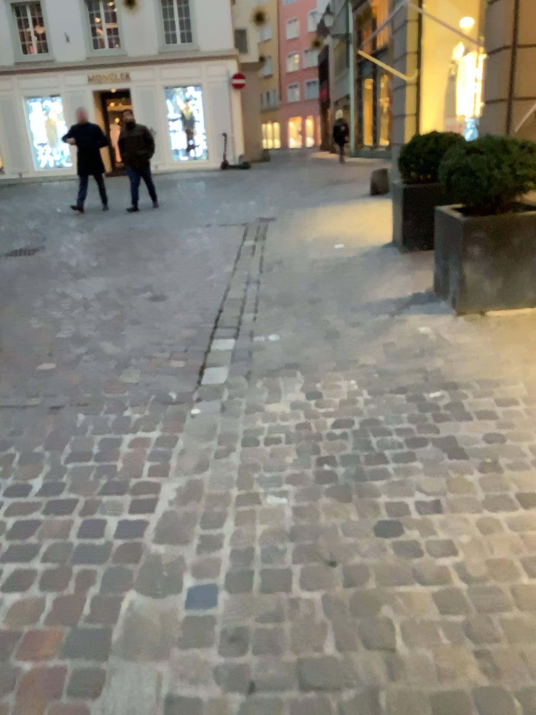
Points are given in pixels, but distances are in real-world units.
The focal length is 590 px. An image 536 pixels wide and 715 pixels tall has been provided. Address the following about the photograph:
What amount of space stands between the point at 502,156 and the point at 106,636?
3.31 meters

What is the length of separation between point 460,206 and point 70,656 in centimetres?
330

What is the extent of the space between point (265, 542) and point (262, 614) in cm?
29

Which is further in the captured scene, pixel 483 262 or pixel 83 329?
pixel 83 329

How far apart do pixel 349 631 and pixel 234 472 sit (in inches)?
33.9

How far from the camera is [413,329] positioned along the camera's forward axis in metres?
3.58

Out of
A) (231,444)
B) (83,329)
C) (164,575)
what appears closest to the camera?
(164,575)

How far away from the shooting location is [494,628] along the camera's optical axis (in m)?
1.48

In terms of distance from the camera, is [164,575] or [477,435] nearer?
[164,575]

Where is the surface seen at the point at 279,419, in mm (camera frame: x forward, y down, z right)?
(2633, 310, 55)

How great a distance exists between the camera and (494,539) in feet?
5.84

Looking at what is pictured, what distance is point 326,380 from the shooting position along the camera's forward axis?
2982mm

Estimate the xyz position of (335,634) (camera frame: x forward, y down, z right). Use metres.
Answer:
(1.50, 0.73, 0.17)

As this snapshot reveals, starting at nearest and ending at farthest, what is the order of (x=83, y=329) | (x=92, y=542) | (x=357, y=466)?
1. (x=92, y=542)
2. (x=357, y=466)
3. (x=83, y=329)

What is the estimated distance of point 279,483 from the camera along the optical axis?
84.9 inches

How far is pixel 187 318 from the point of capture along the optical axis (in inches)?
161

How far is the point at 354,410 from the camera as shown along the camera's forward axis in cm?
264

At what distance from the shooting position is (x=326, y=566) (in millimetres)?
1725

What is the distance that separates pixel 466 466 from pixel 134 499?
1213 millimetres

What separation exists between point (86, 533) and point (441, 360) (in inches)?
77.9

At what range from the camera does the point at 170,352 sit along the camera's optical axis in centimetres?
350

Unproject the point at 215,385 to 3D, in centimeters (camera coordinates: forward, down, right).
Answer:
(304, 19, -27)
